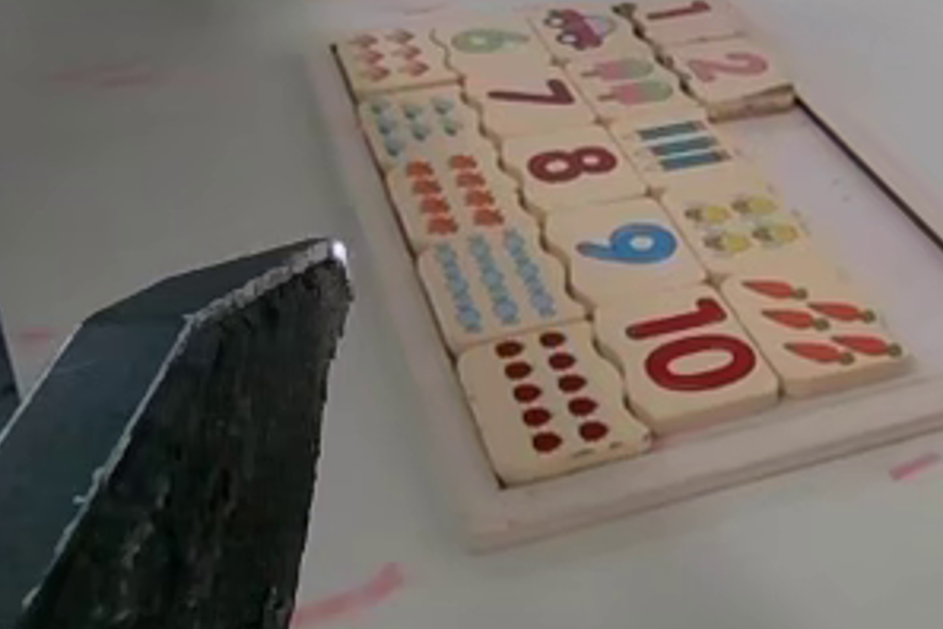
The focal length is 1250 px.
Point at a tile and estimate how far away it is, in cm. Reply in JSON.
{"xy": [547, 405], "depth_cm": 22.5}
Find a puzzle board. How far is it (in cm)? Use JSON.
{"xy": [652, 271], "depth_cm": 26.1}
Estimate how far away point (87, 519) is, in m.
0.060
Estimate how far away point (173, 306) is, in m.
0.078
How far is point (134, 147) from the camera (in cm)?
30.9
